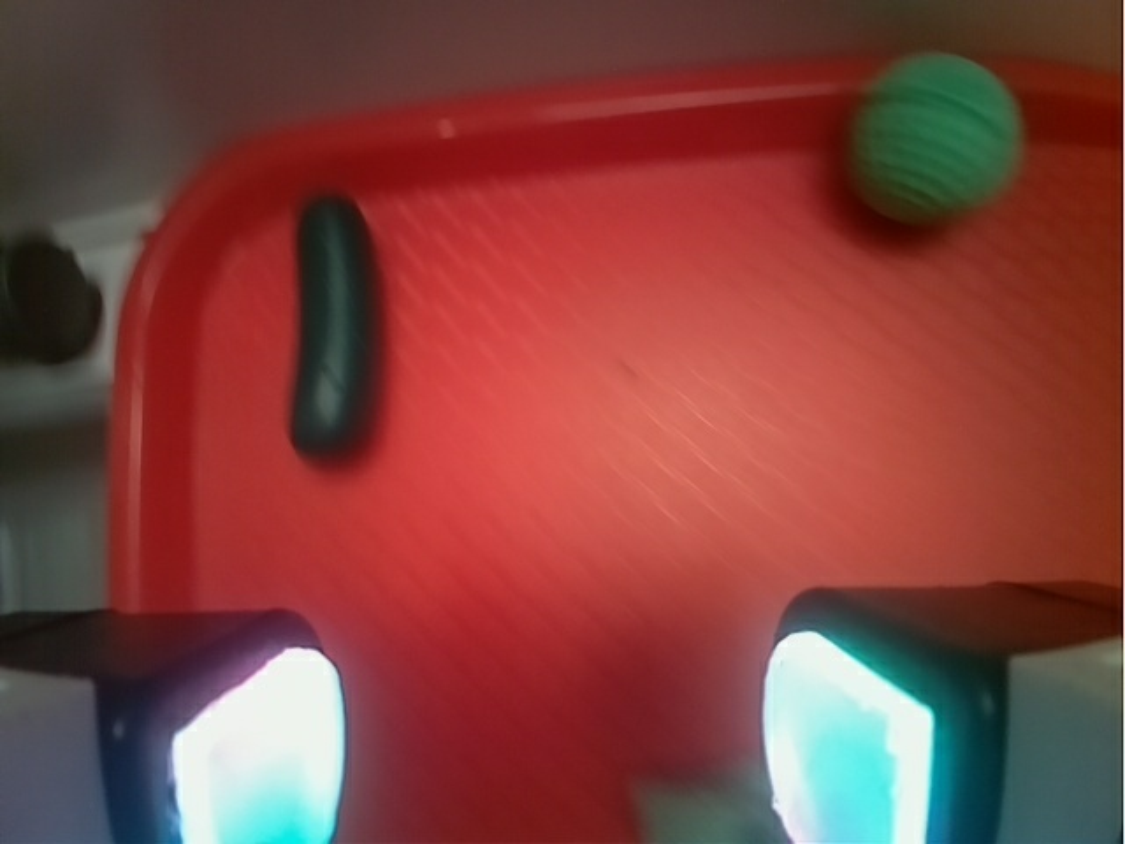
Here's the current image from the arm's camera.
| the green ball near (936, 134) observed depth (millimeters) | 129 |
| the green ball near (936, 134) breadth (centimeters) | 4 |
